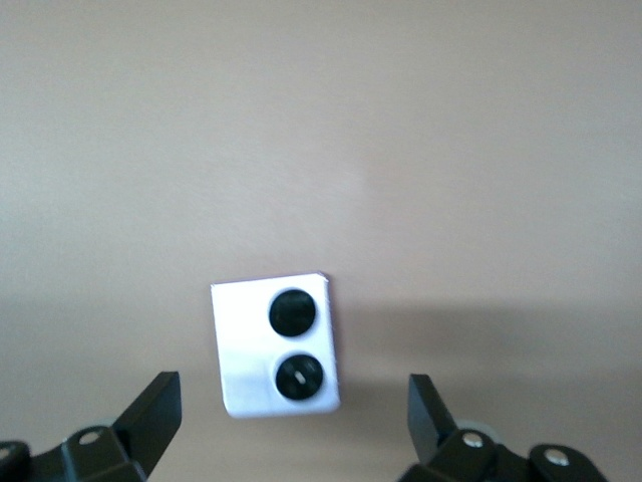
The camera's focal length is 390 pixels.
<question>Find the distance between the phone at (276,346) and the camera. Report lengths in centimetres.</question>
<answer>Somewhere near 24.2 centimetres.</answer>
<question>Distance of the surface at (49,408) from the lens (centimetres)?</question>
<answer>Maybe 27.6 centimetres.</answer>
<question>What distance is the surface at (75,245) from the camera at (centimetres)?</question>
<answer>Looks like 27.8 centimetres.</answer>
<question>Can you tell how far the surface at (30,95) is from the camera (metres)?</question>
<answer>Looks like 0.286 metres.</answer>
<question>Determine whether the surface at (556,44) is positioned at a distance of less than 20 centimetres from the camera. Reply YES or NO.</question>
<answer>NO</answer>
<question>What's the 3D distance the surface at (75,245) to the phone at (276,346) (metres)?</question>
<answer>I'd say 0.167 metres.</answer>
